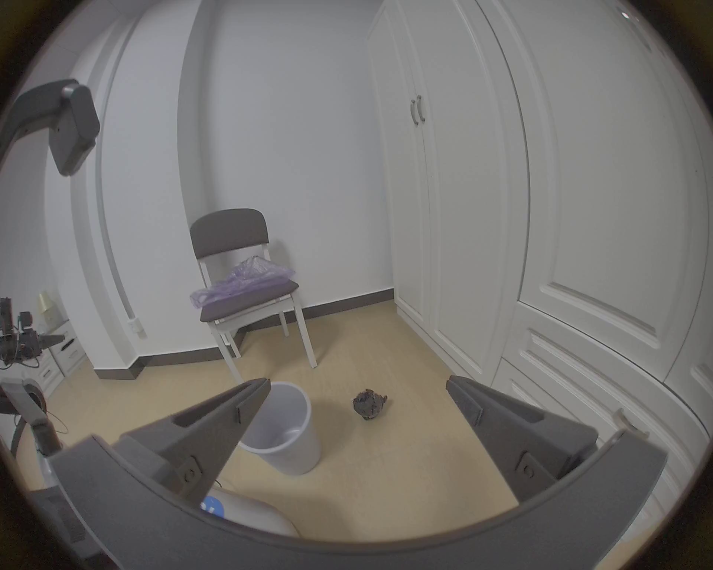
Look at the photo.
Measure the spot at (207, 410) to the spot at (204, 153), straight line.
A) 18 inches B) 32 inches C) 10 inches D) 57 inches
D) 57 inches
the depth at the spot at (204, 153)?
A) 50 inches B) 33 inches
B) 33 inches
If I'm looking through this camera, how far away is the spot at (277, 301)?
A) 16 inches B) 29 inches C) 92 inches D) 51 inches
B) 29 inches
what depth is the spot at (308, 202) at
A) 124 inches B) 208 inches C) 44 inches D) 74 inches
C) 44 inches
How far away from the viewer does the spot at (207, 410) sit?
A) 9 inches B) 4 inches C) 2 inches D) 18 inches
C) 2 inches
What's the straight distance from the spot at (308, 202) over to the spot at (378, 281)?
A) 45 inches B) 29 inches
B) 29 inches
